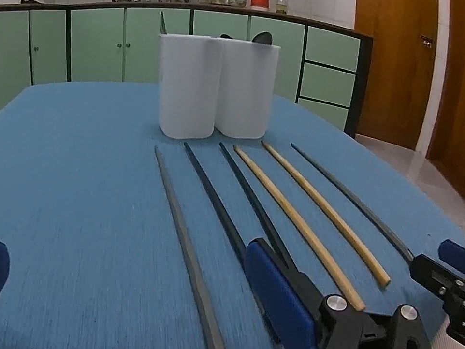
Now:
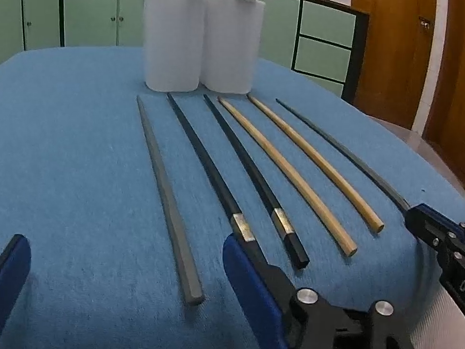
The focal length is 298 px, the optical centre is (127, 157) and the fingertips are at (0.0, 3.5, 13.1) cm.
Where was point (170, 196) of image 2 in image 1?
[196, 266]
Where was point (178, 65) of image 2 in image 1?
[194, 111]
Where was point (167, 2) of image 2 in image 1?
[184, 48]
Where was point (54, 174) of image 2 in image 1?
[76, 235]
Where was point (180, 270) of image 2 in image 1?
[207, 339]
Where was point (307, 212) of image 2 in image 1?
[320, 272]
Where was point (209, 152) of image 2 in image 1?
[230, 214]
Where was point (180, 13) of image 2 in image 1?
[197, 60]
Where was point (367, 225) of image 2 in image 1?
[375, 280]
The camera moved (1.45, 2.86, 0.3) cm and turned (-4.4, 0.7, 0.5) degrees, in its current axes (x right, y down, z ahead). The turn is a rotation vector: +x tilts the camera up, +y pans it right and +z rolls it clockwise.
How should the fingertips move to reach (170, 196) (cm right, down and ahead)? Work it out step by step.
Match in image 1: (196, 266)
Lens distortion: too large to triangulate
Depth ≈ 17.0 cm
Right of the camera = (x - centre x) · depth / focal length = (170 - 127) · 17.0 / 298 = 2.5 cm
Down from the camera = (y - centre y) · depth / focal length = (196 - 157) · 17.0 / 298 = 2.2 cm
Offset = (right, down, depth) - fingertips = (2.5, 2.2, 17.0) - (0.0, 3.5, 13.1) = (2.5, -1.3, 3.9) cm
If I closed now, would that point be between the fingertips? no
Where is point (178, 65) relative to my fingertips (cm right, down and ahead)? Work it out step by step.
Match in image 1: (194, 111)
Lens distortion: too large to triangulate
Depth ≈ 33.1 cm
Right of the camera ≈ 5.9 cm
Down from the camera ≈ -10.7 cm
Offset = (right, down, depth) - fingertips = (5.9, -10.7, 33.1) - (0.0, 3.5, 13.1) = (5.9, -14.2, 20.0) cm
If I closed now, would that point be between the fingertips? no
